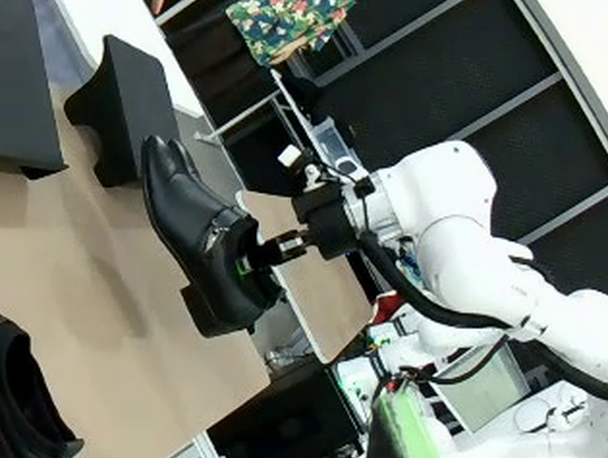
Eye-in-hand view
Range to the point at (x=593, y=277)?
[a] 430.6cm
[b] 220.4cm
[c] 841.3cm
[a]
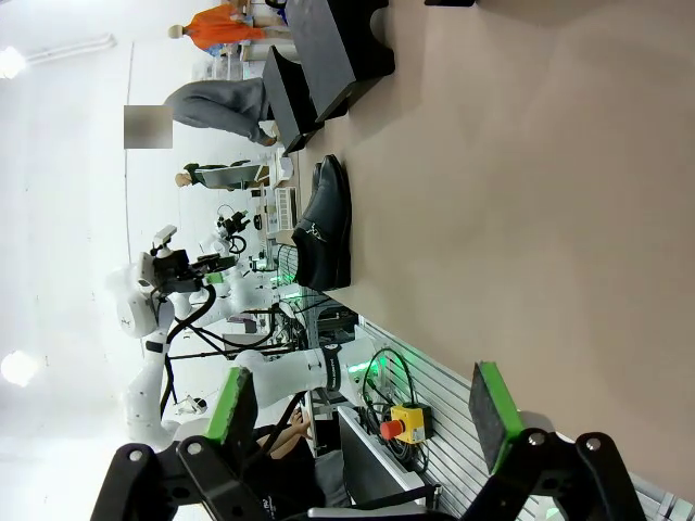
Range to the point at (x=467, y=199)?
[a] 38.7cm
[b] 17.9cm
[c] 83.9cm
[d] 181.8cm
[a]
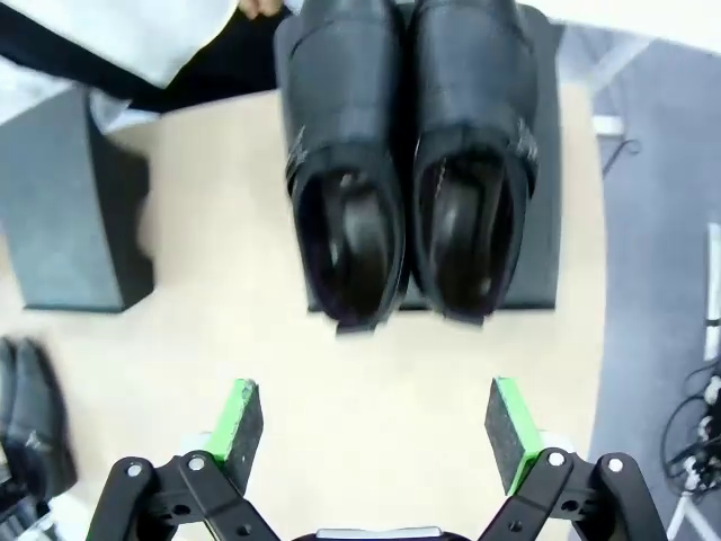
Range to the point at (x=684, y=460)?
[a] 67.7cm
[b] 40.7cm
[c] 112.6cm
[c]
